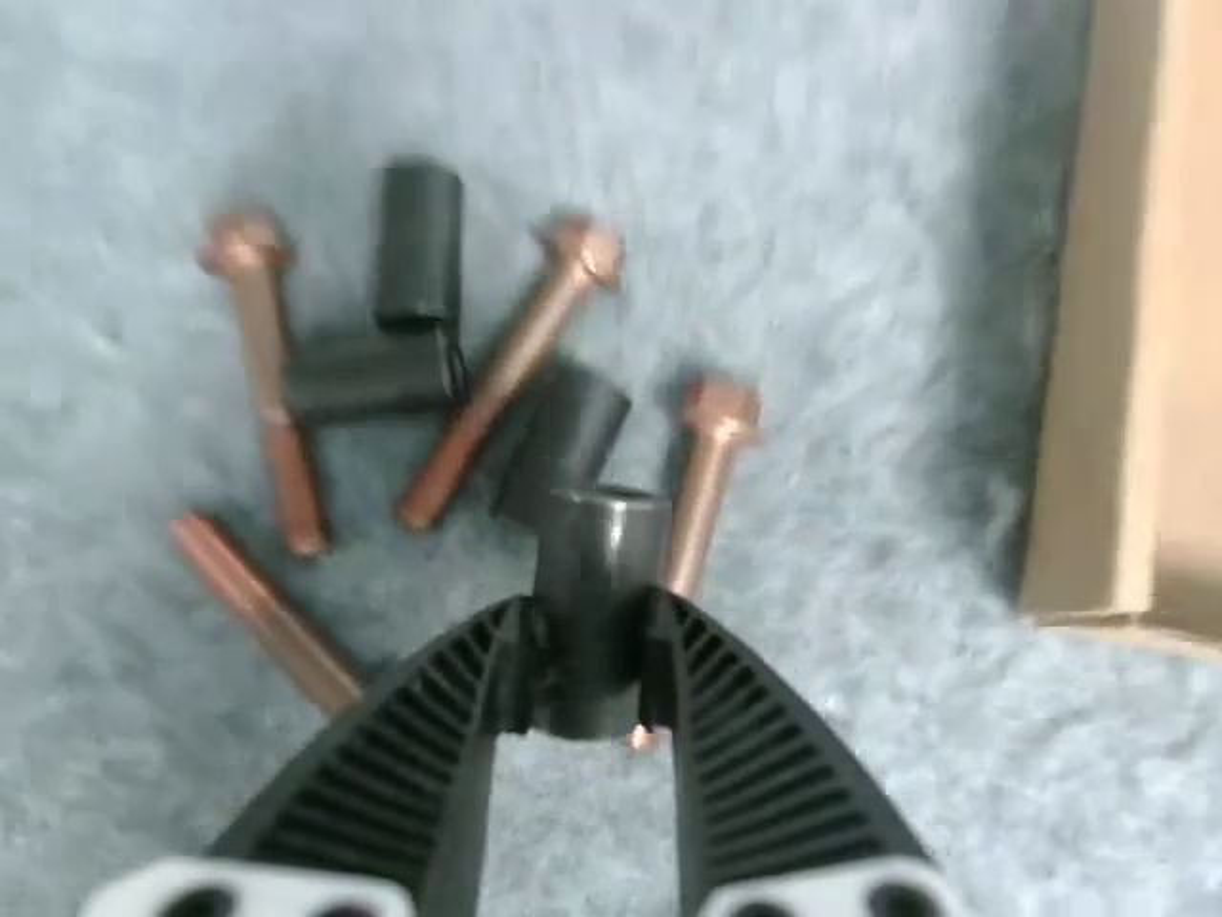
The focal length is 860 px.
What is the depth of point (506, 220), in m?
0.20
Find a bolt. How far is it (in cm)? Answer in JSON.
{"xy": [722, 409], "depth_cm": 17.3}
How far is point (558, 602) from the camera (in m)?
0.13
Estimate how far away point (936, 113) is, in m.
0.19
